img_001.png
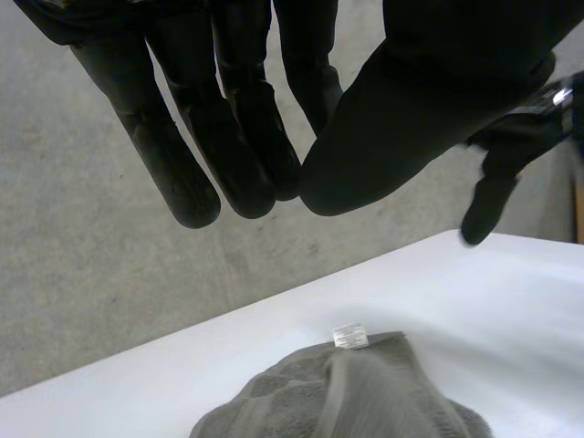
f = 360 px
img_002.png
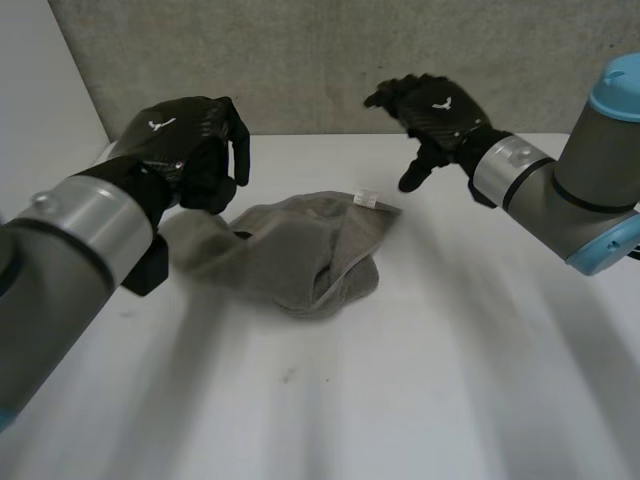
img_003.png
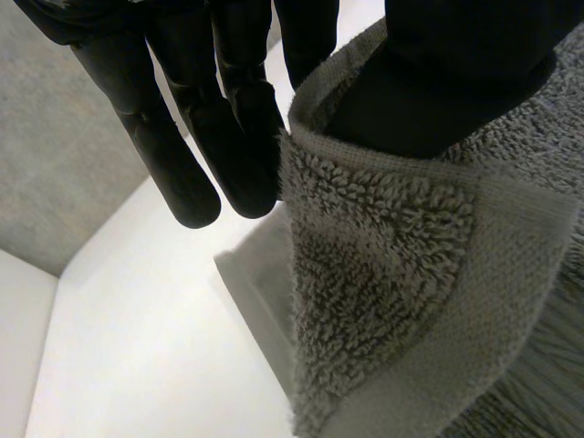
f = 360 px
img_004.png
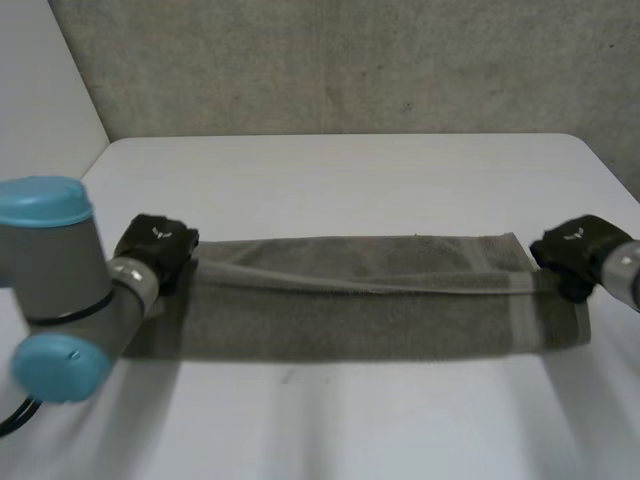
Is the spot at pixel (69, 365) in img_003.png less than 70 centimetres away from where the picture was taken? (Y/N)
Y
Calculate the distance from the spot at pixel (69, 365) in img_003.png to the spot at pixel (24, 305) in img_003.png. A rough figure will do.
My estimate is 19 centimetres.
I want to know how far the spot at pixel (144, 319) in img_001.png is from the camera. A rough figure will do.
Roughly 68 centimetres from the viewpoint.
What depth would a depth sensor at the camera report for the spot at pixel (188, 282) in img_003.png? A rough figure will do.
33 centimetres.
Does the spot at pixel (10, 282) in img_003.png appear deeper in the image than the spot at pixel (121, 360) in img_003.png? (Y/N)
Y
